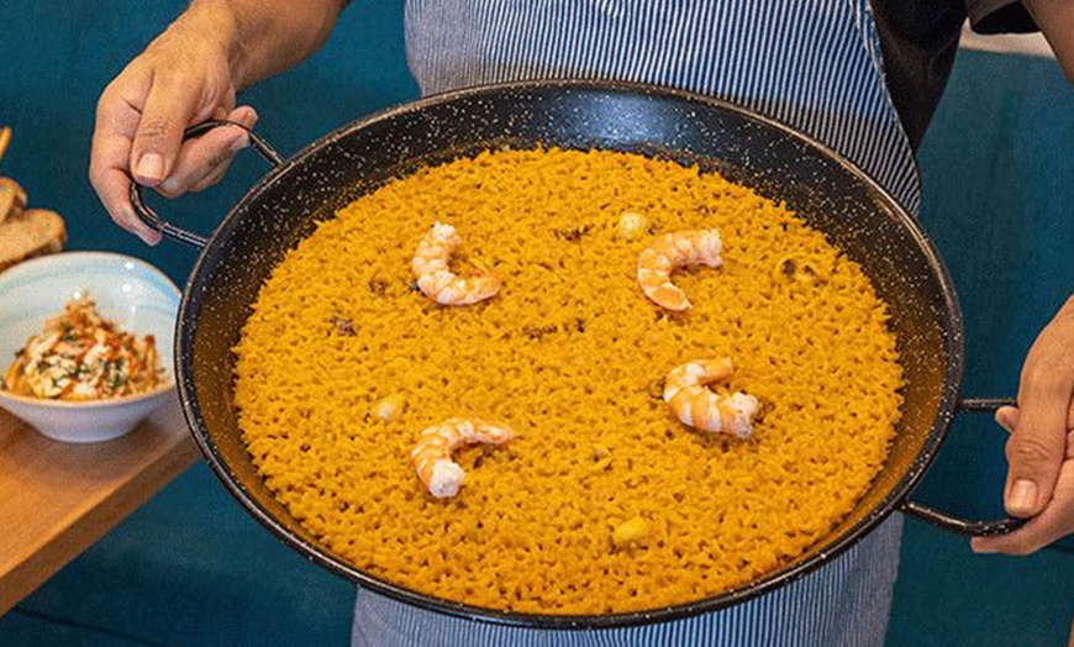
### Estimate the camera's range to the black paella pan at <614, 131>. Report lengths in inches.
About 55.0 inches

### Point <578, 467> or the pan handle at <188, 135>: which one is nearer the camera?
Point <578, 467>

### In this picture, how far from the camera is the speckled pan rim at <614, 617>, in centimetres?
About 107.8 centimetres

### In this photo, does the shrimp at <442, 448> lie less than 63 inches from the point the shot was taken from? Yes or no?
Yes

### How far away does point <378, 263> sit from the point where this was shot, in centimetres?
About 132.6 centimetres

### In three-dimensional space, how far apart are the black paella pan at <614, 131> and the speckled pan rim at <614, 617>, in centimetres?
About 42.3 centimetres

